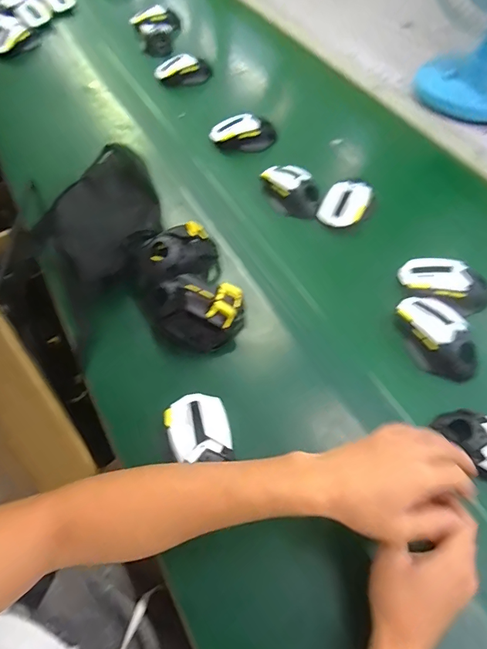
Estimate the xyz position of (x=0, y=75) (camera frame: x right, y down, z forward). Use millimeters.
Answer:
(-528, -541, 898)

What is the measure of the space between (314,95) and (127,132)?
0.83 metres

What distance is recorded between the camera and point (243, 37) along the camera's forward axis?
4.189ft

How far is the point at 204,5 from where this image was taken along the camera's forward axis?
4.130 feet

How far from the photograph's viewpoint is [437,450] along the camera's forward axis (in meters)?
0.36

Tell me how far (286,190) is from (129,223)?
0.25 m

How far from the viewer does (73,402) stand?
0.73 meters

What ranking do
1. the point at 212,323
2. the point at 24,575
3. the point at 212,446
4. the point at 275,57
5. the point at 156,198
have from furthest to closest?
the point at 275,57 > the point at 156,198 > the point at 212,323 > the point at 212,446 > the point at 24,575

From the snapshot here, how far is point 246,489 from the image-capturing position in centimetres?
33.7

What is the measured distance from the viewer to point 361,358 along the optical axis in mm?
584

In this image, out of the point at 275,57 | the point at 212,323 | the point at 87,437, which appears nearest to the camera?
the point at 212,323

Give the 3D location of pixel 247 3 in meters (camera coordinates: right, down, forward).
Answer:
(0.013, -0.927, 1.196)

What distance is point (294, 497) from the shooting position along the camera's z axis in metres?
0.33

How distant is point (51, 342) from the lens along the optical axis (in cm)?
77.0

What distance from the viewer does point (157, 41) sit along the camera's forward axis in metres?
0.90

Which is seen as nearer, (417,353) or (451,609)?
(451,609)

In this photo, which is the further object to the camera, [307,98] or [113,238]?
[307,98]

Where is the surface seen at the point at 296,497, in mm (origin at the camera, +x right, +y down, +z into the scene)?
(42, 136, 326)

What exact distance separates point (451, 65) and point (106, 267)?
2.389ft

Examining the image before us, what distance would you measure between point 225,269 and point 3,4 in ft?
3.02

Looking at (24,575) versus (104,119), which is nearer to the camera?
(24,575)

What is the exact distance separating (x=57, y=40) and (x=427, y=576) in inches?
47.41

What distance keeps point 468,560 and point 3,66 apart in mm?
1181
